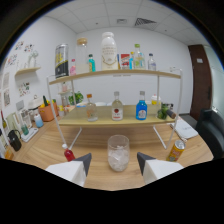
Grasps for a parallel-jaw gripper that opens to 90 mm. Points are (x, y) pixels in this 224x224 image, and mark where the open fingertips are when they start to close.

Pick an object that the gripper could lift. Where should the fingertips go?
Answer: [[104, 148], [132, 147]]

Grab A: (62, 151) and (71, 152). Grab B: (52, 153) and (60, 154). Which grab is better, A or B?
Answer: A

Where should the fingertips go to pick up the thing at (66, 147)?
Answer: [[63, 150], [71, 151]]

